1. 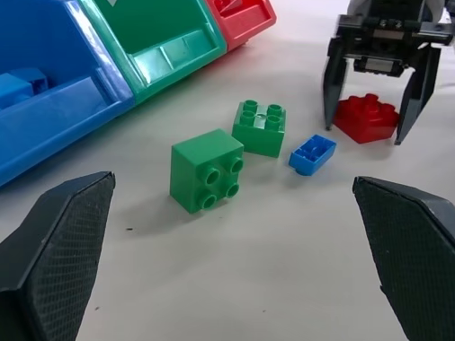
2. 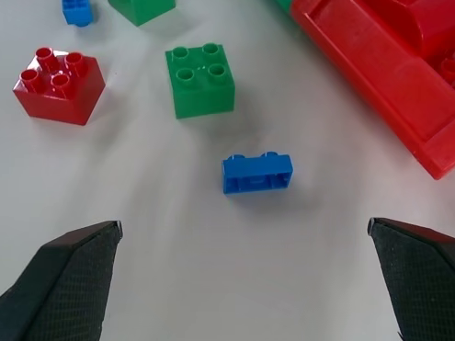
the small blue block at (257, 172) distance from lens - 16.7 cm
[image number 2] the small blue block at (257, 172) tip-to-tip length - 3.3 cm
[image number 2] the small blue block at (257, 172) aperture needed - 1.8 cm
